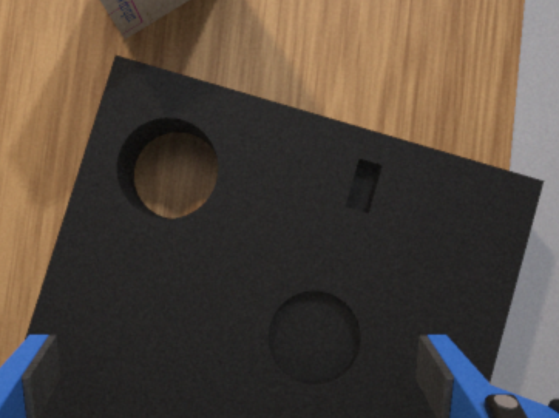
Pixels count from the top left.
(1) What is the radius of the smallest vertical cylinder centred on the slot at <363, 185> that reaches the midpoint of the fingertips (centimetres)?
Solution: approximately 7 cm
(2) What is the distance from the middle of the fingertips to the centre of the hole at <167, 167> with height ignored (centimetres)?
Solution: approximately 6 cm
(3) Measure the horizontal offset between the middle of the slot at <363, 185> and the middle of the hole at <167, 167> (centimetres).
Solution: approximately 7 cm
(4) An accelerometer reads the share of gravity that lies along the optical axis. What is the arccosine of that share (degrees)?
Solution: approximately 4°
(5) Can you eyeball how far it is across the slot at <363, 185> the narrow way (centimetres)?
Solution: approximately 1 cm
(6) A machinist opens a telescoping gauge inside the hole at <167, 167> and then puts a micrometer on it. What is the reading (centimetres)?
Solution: approximately 4 cm
